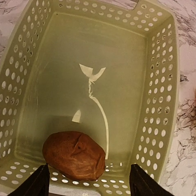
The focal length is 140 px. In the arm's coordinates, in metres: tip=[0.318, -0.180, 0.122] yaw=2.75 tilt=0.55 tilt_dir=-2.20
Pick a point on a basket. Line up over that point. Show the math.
Basket: pixel (158, 61)
Where the gripper would land: (81, 151)
Offset right in the picture ≈ 0.124 m
Offset up in the picture ≈ 0.122 m
Picture right, in the arm's axes = (cos(yaw), sin(yaw)) = (cos(2.75), sin(2.75)) = (-0.924, 0.382)
Picture up, in the arm's axes = (-sin(yaw), cos(yaw)) = (-0.382, -0.924)
Move = offset right × picture right + offset up × picture up = 0.124 × (-0.924, 0.382) + 0.122 × (-0.382, -0.924) = (-0.161, -0.065) m
Goal = tip + move = (0.318, -0.180) + (-0.161, -0.065) = (0.157, -0.245) m
Distance to move = √((-0.161)² + (-0.065)²) = 0.174 m
Lined up before moving (within 0.02 m)? 0.174 ≥ 0.02, so no
